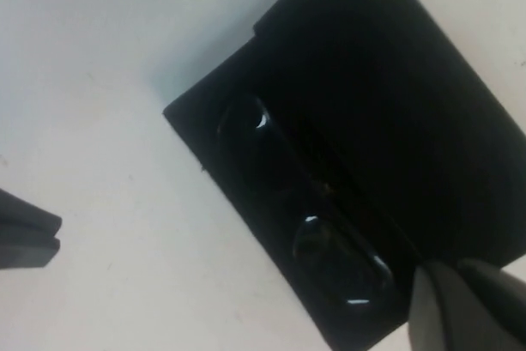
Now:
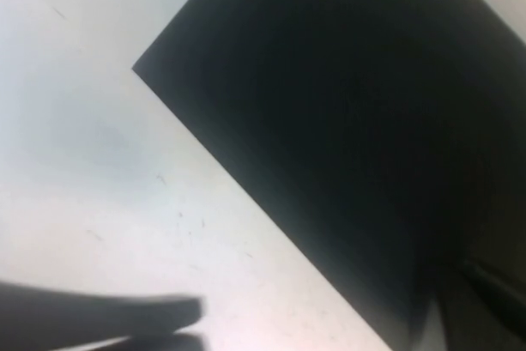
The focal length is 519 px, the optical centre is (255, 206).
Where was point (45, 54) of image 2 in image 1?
[72, 97]
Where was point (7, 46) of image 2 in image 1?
[45, 89]
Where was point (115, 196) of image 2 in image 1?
[100, 188]
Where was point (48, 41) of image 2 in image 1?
[76, 90]
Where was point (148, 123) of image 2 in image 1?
[134, 144]
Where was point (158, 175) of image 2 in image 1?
[134, 176]
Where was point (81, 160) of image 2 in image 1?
[80, 164]
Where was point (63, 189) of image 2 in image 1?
[61, 181]
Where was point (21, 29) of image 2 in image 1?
[58, 81]
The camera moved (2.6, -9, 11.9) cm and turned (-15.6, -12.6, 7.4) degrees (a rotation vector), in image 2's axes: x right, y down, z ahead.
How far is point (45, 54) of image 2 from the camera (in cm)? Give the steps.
In image 1: (72, 97)
Lens distortion: small
Corrected for the turn = (72, 97) rotated by (15.6, 12.6, -7.4) degrees = (160, -33)
Disparity in x = 160 - 45 = 115 px
Pixels from centre = 160 - 255 = -95 px
Depth = (focal length × move right - pixels from centre × move ahead) / disparity = (519 × 2.6 - (-95) × 11.9) / 115 = (1349.4 - (-1130.5)) / 115 = 2479.9 / 115 = 21.6 cm
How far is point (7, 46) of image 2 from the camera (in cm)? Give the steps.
In image 1: (45, 89)
Lens distortion: small
Corrected for the turn = (45, 89) rotated by (15.6, 12.6, -7.4) degrees = (133, -36)
Disparity in x = 133 - 7 = 126 px
Pixels from centre = 133 - 255 = -122 px
Depth = (focal length × move right - pixels from centre × move ahead) / disparity = (519 × 2.6 - (-122) × 11.9) / 126 = (1349.4 - (-1451.8)) / 126 = 2801.2 / 126 = 22.2 cm
